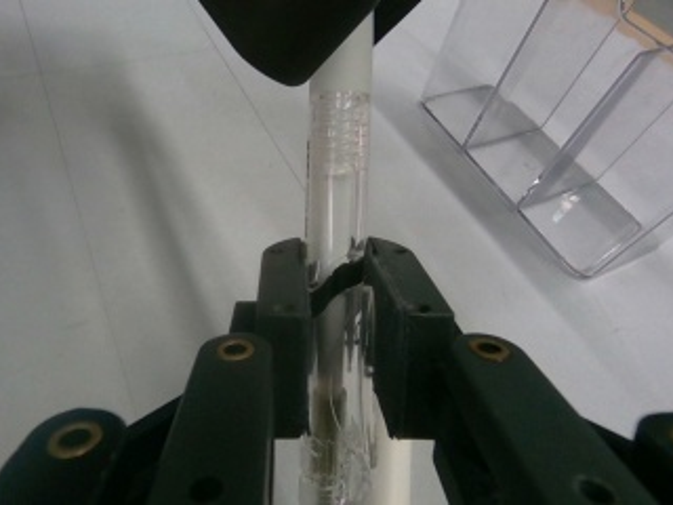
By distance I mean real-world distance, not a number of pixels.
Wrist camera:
- how far apart pixel x=451, y=142 and pixel x=564, y=74
- Roughly 68 mm in a straight line.
- How far is pixel x=579, y=182 from where the picture was taken?
- Around 190 mm.
- Which sits closer to the camera, pixel x=671, y=314 or pixel x=209, y=43, in this frame?
- Pixel x=671, y=314 is closest.
- I need to know: is pixel x=564, y=74 nearer the camera than pixel x=661, y=59 is?
- nope
- Between pixel x=507, y=331 and pixel x=451, y=142, what's closest to the camera?
- pixel x=507, y=331
